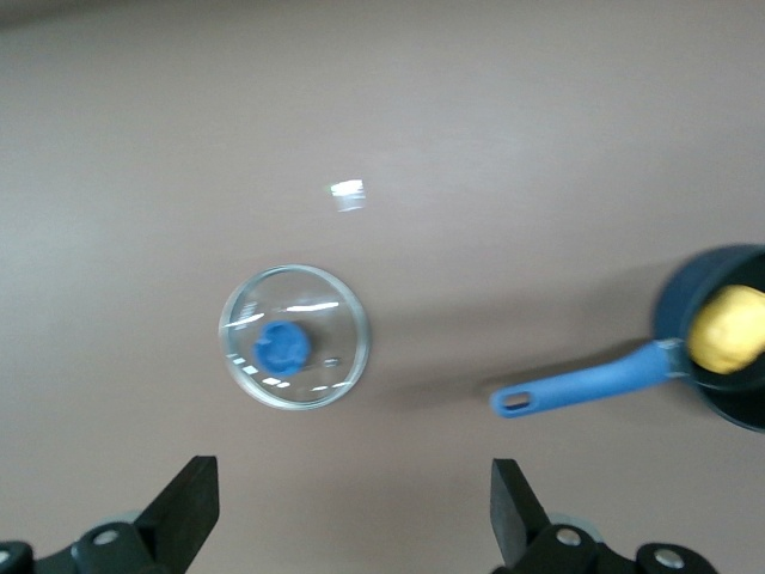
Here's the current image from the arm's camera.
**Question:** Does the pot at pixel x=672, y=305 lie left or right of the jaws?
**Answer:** Right, judging by the image.

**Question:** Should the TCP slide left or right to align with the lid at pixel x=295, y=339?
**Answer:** The answer is left.

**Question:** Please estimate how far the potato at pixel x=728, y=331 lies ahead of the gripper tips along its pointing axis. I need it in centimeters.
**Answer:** I'd say 26.8 centimeters.

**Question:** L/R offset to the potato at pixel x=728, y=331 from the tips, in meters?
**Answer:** 0.331 meters right, approximately.

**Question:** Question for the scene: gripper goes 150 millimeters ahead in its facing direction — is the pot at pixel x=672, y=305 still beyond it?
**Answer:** Yes.

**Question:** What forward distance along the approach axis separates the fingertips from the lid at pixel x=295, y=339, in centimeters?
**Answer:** The lid at pixel x=295, y=339: 32.5 centimeters.

